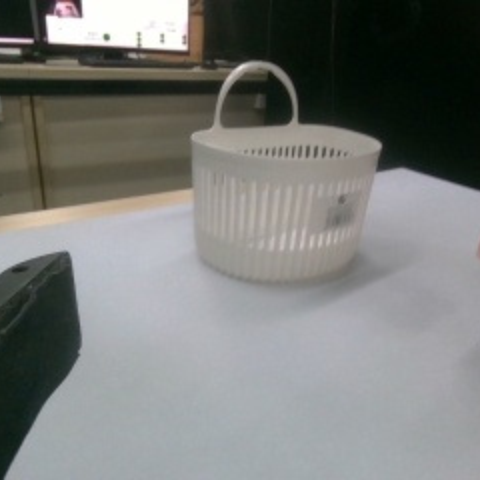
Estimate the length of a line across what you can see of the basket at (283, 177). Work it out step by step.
True size ≈ 14.2 cm
Opposite edges: (192, 156), (369, 196)
Size in the image = √((369 − 192)² + (196 − 156)²) = 181 px
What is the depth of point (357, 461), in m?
0.20
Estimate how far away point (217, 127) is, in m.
0.36
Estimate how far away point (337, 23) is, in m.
1.40
